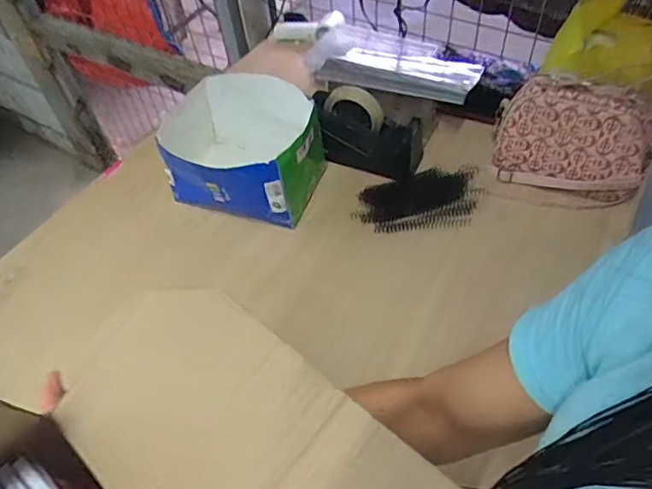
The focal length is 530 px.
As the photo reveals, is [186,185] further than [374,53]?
No

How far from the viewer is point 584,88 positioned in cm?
83.9

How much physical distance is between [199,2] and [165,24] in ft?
0.774

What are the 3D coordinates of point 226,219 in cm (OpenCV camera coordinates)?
(-16.4, -4.1, 87.7)

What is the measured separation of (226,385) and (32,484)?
135 mm

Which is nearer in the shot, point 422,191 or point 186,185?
point 186,185

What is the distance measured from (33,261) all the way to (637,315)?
84.1 cm

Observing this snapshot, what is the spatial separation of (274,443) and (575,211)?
29.05 inches

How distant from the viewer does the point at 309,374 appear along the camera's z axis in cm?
34.2

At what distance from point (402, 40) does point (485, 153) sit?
33.2 cm

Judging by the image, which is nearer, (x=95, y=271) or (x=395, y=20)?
(x=95, y=271)

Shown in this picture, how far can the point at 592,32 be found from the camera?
0.927m

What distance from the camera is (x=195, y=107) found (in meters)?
0.952

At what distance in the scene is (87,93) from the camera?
7.077ft

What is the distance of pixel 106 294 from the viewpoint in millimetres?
777

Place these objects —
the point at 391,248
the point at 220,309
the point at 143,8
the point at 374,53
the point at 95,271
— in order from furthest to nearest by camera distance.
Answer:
the point at 143,8
the point at 374,53
the point at 391,248
the point at 95,271
the point at 220,309

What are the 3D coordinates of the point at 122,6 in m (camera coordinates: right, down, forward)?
(-0.606, -0.709, 1.596)

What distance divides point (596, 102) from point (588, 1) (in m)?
0.232

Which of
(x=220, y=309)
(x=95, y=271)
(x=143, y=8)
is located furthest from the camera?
(x=143, y=8)

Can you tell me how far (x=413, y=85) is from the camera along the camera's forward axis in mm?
959

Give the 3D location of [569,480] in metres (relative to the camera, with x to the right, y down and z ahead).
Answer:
(0.115, 0.112, 0.248)

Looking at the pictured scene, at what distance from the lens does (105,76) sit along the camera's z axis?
1996 mm

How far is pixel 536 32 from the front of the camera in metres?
1.136
